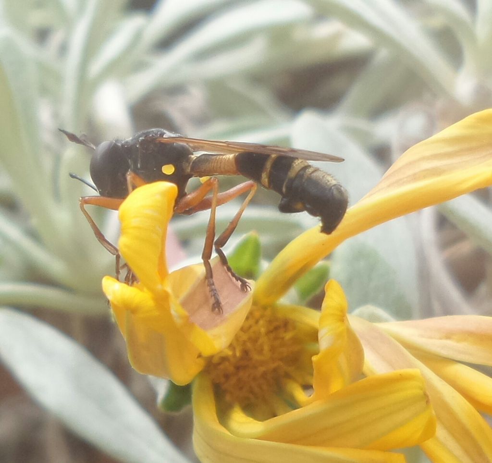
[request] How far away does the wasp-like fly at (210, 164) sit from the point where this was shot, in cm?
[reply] 6.1 centimeters
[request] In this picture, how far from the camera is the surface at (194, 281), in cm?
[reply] 5.0 centimeters
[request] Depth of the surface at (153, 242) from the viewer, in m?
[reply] 0.043 meters
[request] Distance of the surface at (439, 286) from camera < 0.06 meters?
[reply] No
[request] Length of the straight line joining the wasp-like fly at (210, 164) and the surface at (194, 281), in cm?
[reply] 1.3 centimeters
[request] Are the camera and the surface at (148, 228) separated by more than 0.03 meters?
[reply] Yes
